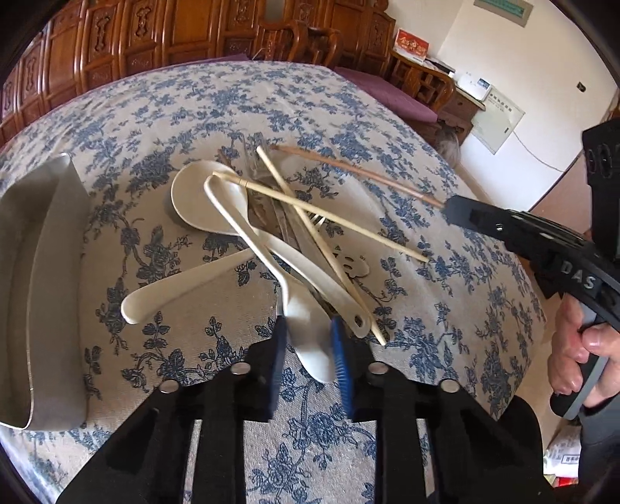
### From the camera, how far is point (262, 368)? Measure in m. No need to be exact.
Approximately 0.08 metres

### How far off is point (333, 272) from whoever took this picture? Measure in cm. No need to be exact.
Approximately 16 centimetres

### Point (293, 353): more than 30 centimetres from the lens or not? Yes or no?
No

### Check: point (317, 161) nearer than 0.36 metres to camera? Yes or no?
Yes

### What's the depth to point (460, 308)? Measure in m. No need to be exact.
Approximately 0.18 metres

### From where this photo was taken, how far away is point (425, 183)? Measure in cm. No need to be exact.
Approximately 27 centimetres

